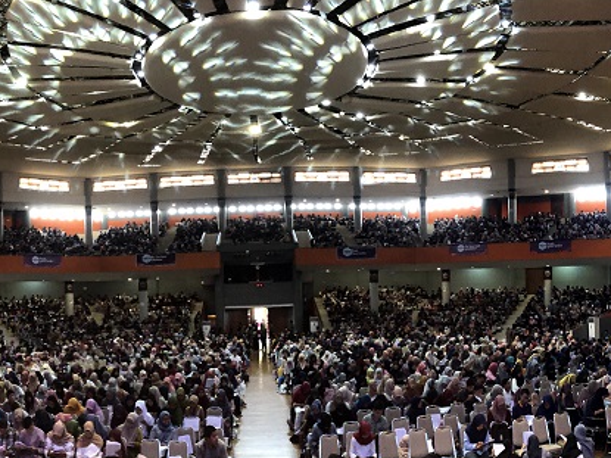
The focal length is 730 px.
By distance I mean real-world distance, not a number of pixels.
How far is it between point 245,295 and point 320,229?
5919mm

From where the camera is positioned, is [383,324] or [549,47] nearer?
[549,47]

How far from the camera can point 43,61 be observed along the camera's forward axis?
18556 millimetres

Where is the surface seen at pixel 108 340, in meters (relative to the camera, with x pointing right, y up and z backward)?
(-7.37, -4.18, -26.74)

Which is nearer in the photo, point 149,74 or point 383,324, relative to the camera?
point 149,74

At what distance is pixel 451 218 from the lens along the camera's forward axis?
1784 inches

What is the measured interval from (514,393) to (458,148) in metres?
23.8

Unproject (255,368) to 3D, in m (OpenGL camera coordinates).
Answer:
(-1.87, -5.15, -26.84)

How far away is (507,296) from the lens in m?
37.8

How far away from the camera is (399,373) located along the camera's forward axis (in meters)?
16.7

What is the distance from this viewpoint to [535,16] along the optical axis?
16959 millimetres

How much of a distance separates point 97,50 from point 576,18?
37.9 ft

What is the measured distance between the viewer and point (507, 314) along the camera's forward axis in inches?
1418

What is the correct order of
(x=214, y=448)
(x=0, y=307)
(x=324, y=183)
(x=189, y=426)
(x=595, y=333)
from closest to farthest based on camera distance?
(x=214, y=448), (x=189, y=426), (x=595, y=333), (x=0, y=307), (x=324, y=183)

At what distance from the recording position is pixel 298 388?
50.9ft

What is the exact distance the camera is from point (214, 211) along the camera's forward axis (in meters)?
43.8

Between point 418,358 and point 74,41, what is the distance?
450 inches

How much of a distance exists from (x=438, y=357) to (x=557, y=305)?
652 inches

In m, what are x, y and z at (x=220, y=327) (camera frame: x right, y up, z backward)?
(-4.46, -5.11, -37.58)

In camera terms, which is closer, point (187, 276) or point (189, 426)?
point (189, 426)

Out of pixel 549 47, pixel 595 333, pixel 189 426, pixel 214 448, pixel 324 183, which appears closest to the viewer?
pixel 214 448

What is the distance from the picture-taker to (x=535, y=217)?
135 feet

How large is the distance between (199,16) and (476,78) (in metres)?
9.44
